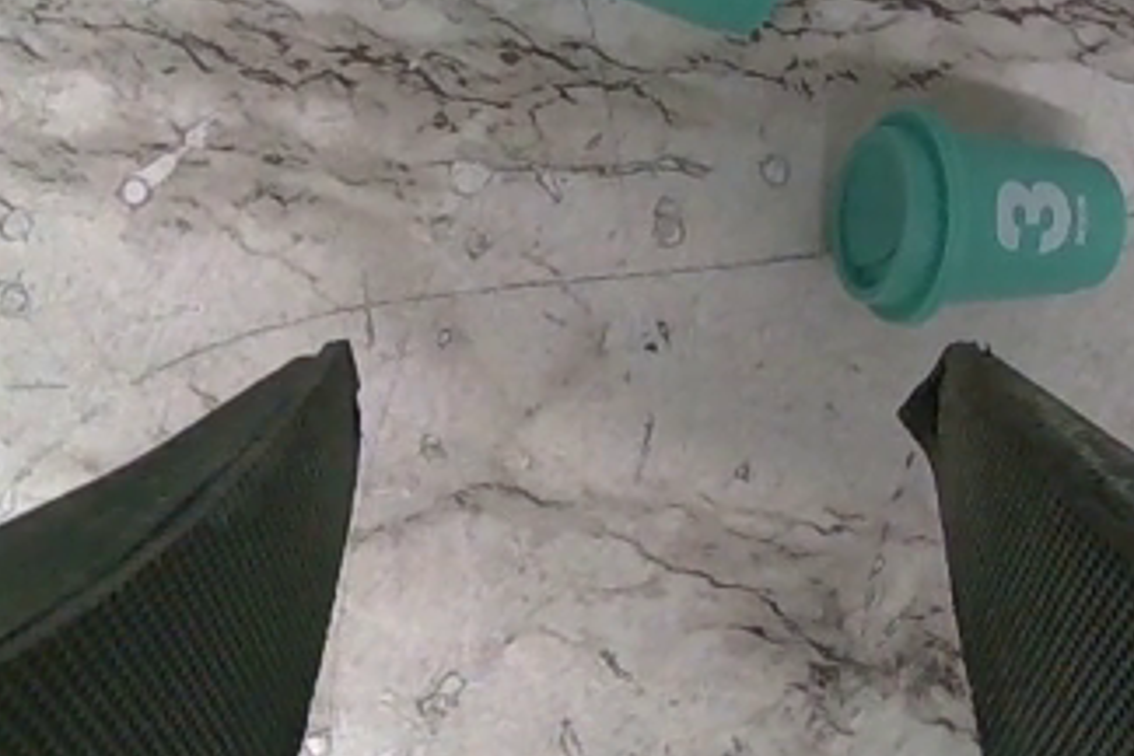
- the teal tapered plastic coffee capsule near [950, 215] end-to-end length: 5.0 cm
- the teal tapered plastic coffee capsule near [950, 215] breadth: 2.8 cm
- the teal tapered plastic coffee capsule near [950, 215] camera distance: 21.7 cm
